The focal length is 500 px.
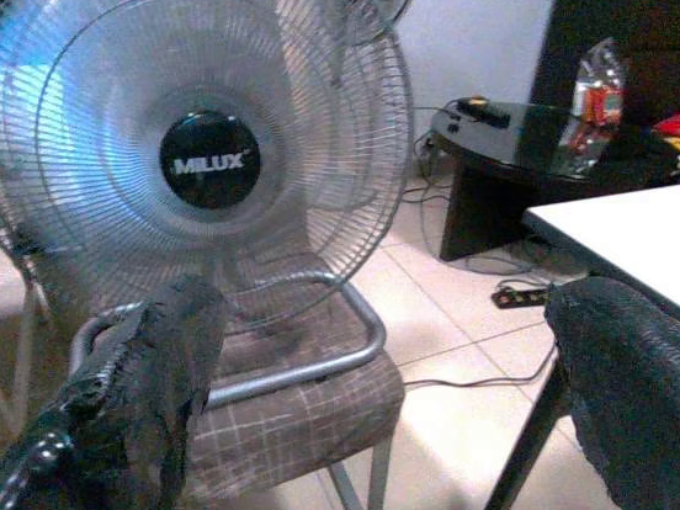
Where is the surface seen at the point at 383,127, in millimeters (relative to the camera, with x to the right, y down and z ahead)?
(45, -129, 504)

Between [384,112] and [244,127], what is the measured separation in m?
0.141

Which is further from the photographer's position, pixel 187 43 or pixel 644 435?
pixel 187 43

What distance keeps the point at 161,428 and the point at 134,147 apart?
416 millimetres

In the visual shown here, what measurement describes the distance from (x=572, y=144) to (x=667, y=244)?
108.1cm

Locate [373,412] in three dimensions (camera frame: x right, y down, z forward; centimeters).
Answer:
(4.3, 19.8, 62.4)

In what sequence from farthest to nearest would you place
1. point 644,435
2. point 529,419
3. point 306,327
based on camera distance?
point 306,327 → point 529,419 → point 644,435

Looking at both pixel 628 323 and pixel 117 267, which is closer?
pixel 628 323

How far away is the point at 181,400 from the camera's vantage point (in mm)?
78

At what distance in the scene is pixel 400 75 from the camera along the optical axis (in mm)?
486

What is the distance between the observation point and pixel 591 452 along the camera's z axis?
0.276 ft

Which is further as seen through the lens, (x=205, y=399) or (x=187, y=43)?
(x=187, y=43)

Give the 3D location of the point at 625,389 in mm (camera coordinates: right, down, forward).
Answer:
(42, 20, 71)

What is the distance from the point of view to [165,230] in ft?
1.568

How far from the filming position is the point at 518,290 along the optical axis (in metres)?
1.382

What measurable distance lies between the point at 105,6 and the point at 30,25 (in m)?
0.059

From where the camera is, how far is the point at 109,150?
0.435 meters

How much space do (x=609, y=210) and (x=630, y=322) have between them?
0.432 metres

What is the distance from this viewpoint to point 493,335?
1235 mm

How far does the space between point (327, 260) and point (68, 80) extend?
0.300 metres

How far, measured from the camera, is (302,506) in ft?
2.842

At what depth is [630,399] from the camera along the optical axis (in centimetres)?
7.1

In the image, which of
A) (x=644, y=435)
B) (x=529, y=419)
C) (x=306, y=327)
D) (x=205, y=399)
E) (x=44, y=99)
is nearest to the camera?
(x=644, y=435)
